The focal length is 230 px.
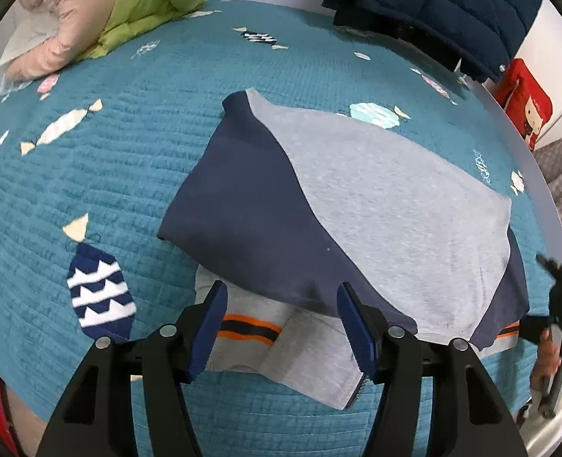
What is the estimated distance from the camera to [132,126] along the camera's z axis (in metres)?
0.228

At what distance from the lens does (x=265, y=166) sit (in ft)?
0.652

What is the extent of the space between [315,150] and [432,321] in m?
0.206

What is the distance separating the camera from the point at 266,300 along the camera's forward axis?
6.02 inches

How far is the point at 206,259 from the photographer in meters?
0.156

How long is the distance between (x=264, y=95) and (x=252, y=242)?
0.742ft

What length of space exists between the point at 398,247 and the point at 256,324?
0.143 metres

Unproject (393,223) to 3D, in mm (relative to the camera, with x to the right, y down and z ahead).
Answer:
(108, -5, 206)

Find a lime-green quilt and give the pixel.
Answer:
(149, 8)

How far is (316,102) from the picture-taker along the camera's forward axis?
29.7 centimetres

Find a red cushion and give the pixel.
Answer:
[525,99]

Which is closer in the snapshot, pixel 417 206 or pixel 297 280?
pixel 297 280

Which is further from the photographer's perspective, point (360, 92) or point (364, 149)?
point (360, 92)

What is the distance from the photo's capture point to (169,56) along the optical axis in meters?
0.312

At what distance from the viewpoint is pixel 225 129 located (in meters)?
0.221

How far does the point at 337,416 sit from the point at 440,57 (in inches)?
36.43

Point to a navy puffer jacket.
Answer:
[445, 16]

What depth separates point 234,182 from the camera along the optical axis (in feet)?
0.609

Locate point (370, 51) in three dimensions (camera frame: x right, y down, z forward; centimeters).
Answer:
(24.6, -48.6, 47.0)

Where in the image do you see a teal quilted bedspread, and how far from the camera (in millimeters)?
(137, 160), 209 millimeters
